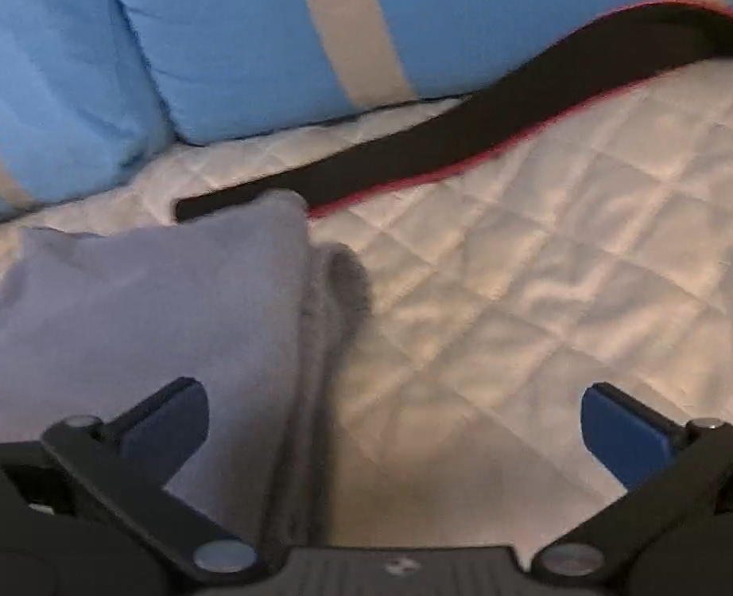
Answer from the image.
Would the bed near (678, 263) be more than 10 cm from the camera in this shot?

yes

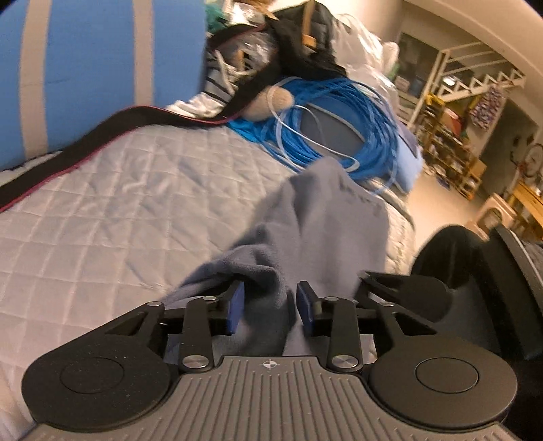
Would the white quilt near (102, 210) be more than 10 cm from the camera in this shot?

yes

